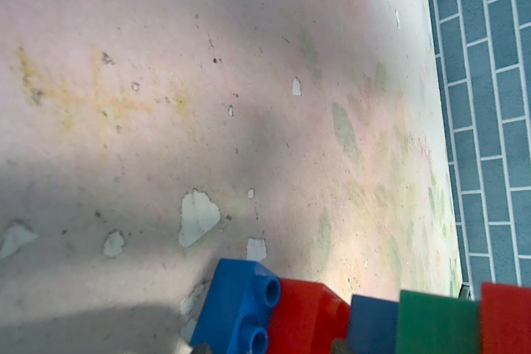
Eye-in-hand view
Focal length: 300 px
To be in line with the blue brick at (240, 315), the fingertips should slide 1cm to the left.
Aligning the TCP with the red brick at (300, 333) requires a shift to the right.
